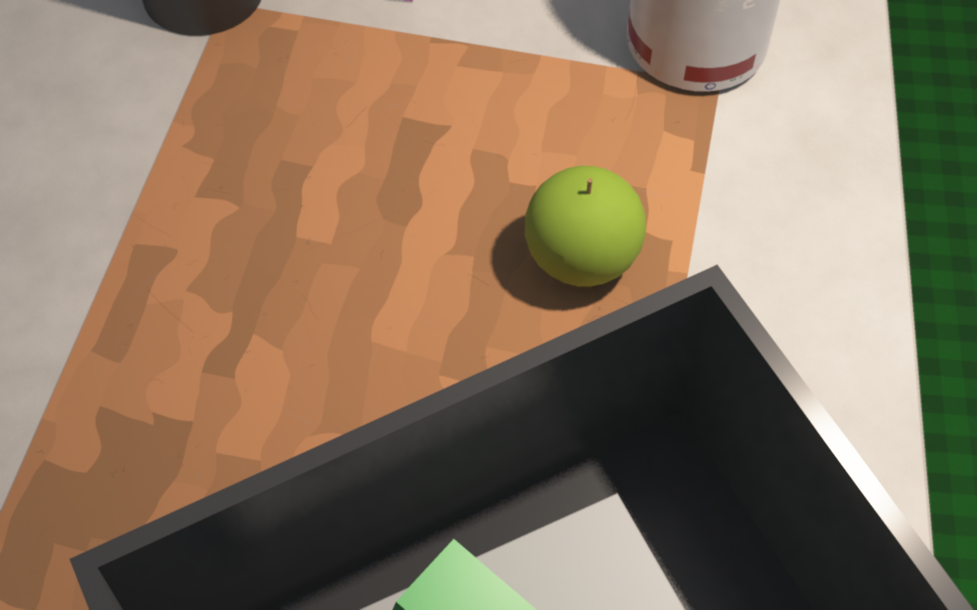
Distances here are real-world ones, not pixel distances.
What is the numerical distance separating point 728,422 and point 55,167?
41.1cm

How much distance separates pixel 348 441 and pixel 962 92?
1.456 metres

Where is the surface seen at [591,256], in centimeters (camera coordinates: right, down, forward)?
(5.3, -2.5, 71.7)

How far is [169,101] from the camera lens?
82.9 cm

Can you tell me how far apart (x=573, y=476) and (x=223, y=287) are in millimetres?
218

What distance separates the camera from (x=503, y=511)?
0.684m

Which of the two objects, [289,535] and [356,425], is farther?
[356,425]

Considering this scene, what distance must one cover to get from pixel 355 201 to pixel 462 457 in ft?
0.701

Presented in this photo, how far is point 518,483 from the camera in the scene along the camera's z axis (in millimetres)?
685

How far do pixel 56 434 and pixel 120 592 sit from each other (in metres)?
0.164

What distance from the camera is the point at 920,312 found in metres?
1.638

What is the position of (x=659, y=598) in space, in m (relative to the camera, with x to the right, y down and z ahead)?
(0.077, 0.132, 0.630)

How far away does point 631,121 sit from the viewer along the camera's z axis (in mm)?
821

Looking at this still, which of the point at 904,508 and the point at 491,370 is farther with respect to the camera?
the point at 904,508

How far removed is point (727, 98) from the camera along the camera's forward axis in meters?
0.832

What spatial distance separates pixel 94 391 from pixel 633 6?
1.228ft

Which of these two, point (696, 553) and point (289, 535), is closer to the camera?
point (289, 535)

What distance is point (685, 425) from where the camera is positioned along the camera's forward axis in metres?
0.710

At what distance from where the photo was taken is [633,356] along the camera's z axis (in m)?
0.634

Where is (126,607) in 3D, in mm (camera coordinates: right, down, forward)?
(-151, 126, 583)

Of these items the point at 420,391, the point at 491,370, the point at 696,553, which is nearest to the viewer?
the point at 491,370

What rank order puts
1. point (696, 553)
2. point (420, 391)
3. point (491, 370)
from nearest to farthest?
point (491, 370)
point (696, 553)
point (420, 391)

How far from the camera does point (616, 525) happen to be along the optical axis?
64.9 centimetres
